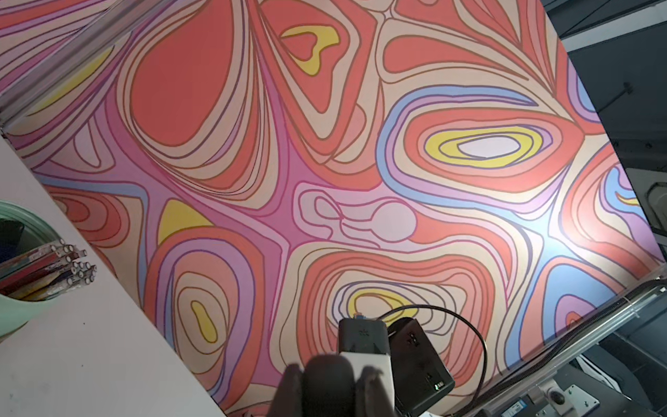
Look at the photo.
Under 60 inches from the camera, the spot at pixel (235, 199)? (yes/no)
Yes.
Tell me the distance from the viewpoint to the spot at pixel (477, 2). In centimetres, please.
Roughly 66.1 centimetres.
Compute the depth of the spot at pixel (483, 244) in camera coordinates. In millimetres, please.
Roughly 750 millimetres.
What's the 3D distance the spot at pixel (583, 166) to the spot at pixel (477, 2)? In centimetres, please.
Roughly 38.9 centimetres.
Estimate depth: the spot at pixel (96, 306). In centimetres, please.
Roughly 56.2 centimetres.
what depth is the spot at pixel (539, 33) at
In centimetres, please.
Roughly 68.2 centimetres.
